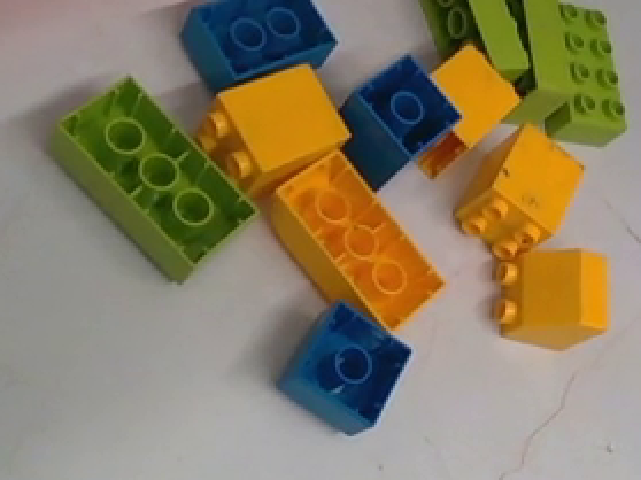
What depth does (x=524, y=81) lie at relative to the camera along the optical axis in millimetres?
375

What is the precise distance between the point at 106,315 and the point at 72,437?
0.039 m

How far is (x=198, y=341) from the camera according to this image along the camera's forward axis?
309 millimetres

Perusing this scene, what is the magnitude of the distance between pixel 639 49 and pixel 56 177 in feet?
0.975

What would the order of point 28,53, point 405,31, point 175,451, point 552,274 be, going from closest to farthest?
point 175,451, point 28,53, point 552,274, point 405,31

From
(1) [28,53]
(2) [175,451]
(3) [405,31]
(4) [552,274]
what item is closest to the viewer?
(2) [175,451]

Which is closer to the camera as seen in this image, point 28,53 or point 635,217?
point 28,53

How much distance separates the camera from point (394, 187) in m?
0.361

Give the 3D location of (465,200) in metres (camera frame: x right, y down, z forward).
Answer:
(0.059, -0.016, 0.361)

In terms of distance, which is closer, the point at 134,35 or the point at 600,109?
the point at 134,35

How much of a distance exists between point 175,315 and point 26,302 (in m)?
0.047

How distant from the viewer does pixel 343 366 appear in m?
0.308

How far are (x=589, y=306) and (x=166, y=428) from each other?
0.160 m

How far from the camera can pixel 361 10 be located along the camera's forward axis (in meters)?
0.387

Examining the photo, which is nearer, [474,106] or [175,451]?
[175,451]

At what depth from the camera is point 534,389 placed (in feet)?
1.156

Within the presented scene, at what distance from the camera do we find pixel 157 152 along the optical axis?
302 mm

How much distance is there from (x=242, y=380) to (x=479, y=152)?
146 mm

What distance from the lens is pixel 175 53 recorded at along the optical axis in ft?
1.132

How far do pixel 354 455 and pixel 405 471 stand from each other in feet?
0.065

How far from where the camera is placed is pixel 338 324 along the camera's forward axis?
309 millimetres

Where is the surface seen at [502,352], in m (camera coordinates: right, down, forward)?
(0.072, 0.044, 0.352)

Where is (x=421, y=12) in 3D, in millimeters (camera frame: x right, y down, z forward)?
(45, -102, 399)
